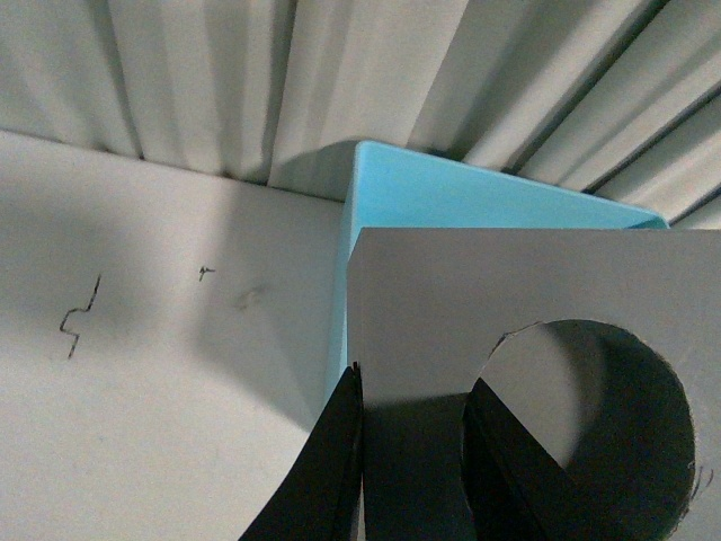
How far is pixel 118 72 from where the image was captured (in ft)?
1.15

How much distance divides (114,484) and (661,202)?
0.52m

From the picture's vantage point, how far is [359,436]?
78 millimetres

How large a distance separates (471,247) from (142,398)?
30.8 centimetres

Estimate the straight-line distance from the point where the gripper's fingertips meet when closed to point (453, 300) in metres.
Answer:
0.02

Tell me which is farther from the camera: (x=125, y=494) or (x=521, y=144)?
(x=521, y=144)

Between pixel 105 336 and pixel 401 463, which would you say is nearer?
pixel 401 463

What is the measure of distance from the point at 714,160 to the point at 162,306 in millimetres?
481

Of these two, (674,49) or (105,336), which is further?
(105,336)

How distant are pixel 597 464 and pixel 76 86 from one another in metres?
0.43

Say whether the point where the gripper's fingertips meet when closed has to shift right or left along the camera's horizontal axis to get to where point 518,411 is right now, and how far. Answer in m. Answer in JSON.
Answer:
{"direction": "right", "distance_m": 0.029}

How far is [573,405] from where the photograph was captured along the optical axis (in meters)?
0.11

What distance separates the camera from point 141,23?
300 mm

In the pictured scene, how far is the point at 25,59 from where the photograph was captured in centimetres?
33.9

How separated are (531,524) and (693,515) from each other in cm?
5.4

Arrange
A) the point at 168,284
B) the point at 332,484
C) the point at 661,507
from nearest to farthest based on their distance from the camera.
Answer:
the point at 332,484, the point at 661,507, the point at 168,284

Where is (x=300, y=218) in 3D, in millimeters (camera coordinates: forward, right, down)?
(450, -60, -59)

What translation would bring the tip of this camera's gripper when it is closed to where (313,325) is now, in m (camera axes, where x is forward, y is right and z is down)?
(0.293, -0.049, 0.020)

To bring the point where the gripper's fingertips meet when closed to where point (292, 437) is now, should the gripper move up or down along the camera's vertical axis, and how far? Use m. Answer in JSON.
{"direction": "down", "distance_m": 0.100}

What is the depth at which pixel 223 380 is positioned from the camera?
349 millimetres

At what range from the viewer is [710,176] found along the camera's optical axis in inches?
15.75

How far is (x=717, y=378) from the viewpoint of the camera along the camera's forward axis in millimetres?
98

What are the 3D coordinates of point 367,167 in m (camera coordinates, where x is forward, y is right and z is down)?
(0.396, 0.007, -0.097)

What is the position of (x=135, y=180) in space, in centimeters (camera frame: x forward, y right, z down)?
(42.4, -21.3, -9.1)

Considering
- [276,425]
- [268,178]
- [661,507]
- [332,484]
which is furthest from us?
[268,178]

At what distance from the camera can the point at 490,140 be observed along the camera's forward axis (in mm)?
382

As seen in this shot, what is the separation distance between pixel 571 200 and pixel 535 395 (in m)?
0.37
